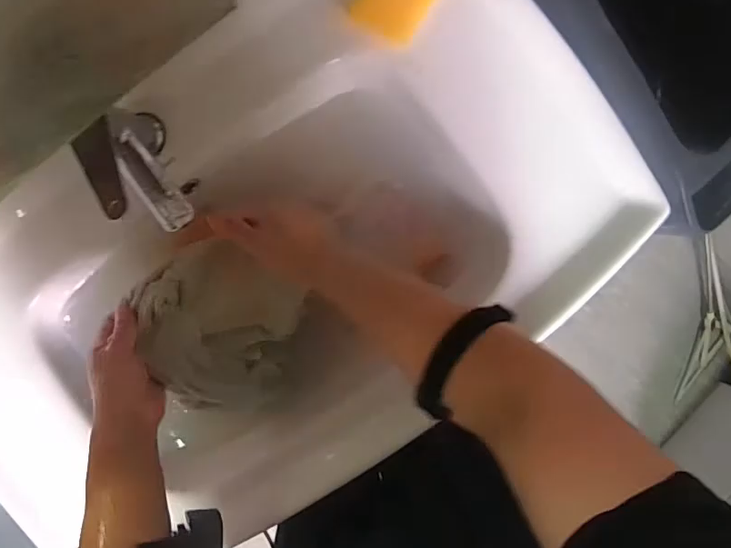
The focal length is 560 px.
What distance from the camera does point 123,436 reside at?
0.42 meters

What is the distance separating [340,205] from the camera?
1.941 ft

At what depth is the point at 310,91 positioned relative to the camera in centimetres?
54.9

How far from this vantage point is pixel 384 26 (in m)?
0.53

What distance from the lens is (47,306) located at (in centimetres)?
53.2

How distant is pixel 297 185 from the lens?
23.12 inches

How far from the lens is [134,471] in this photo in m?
0.41

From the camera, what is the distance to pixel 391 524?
1.713 ft

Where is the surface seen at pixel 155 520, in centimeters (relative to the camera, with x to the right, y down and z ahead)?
(-16.4, 21.3, 41.4)

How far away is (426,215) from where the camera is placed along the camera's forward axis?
588mm
